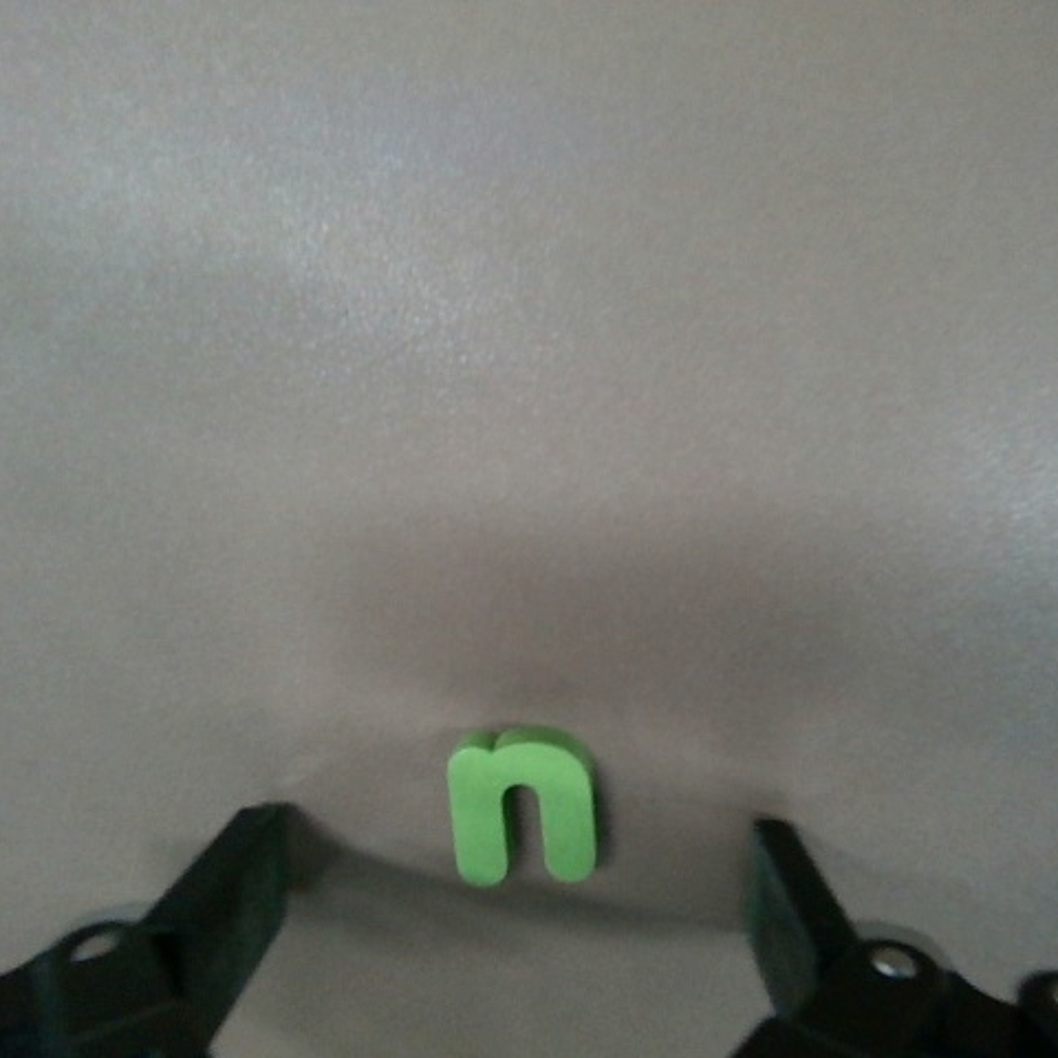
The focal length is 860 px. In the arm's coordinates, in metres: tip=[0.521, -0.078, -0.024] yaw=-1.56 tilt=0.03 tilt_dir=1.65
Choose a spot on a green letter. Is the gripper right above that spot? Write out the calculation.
Green letter: at (541, 759)
Where the gripper would land: (515, 861)
Error right in the image ≈ 0.007 m
Error up in the image ≈ 0.029 m
Image right, in the arm's axes = (cos(yaw), sin(yaw)) = (cos(-1.56), sin(-1.56)) = (0.011, -1.000)
Image up, in the arm's axes = (-sin(yaw), cos(yaw)) = (1.000, 0.011)
Move = error right × image right + error up × image up = 0.007 × (0.011, -1.000) + 0.029 × (1.000, 0.011) = (0.029, -0.007) m
New position = tip + move = (0.521, -0.078) + (0.029, -0.007) = (0.550, -0.085) m
Distance to move = √(0.029² + (-0.007)²) = 0.030 m
Lined up (within 0.02 m)? 0.030 ≥ 0.02, so no
